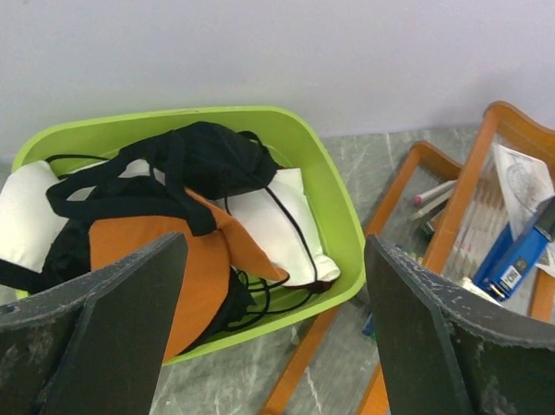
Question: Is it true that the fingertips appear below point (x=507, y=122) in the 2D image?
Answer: Yes

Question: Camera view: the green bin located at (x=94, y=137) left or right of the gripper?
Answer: Left

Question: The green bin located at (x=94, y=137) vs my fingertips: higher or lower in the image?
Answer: Higher

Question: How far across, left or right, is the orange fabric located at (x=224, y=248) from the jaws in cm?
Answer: 5.2 cm left

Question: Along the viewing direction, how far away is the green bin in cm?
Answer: Around 45.5 cm

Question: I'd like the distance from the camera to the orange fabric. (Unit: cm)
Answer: Around 34.6 cm

